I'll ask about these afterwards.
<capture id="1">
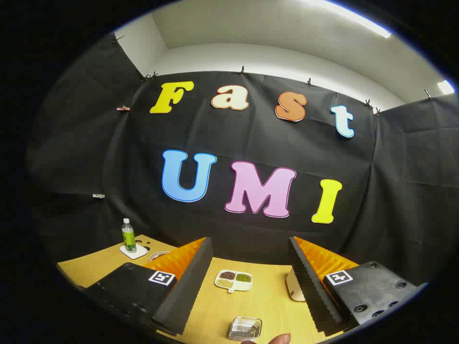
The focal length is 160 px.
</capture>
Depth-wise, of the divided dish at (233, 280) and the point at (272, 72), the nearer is the divided dish at (233, 280).
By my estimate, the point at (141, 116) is 94.3 centimeters from the camera.
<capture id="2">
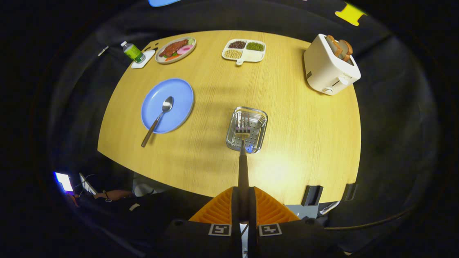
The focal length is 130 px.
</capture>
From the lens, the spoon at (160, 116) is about 40.1 centimeters away.
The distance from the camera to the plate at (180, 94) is 42.2 centimeters.
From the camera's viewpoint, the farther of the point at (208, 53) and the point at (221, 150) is the point at (208, 53).
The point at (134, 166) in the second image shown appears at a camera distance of 41.0 centimeters.
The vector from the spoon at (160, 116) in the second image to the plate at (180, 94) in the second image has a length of 10.8 centimeters.
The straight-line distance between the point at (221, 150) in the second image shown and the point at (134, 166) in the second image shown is 37.4 centimeters.
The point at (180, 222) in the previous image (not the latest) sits 86.2 centimeters from the camera.
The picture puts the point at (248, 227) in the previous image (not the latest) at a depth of 80.9 centimeters.
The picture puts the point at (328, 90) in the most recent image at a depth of 31.4 centimeters.
